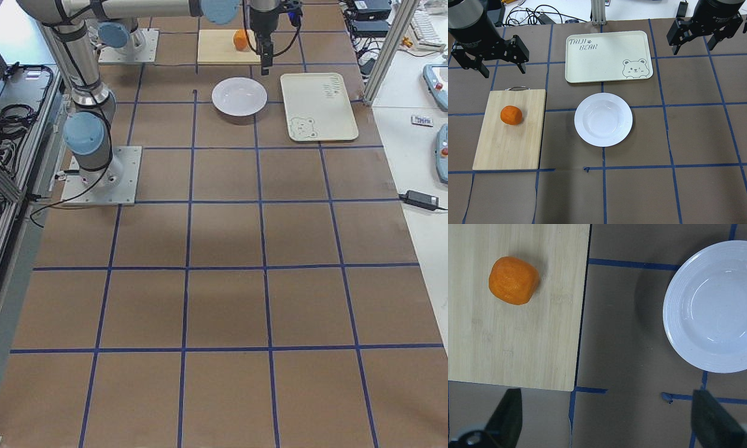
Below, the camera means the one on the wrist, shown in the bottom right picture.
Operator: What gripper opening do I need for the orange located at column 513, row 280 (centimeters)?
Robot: 7.2 cm
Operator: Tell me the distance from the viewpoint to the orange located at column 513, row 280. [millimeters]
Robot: 411 mm
